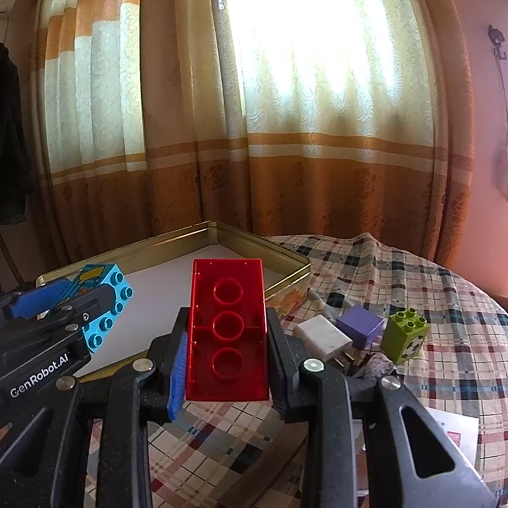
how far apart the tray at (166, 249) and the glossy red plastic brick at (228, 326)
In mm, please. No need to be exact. 297
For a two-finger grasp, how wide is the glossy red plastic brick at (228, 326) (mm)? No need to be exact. 31
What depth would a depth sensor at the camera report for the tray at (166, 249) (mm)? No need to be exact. 385
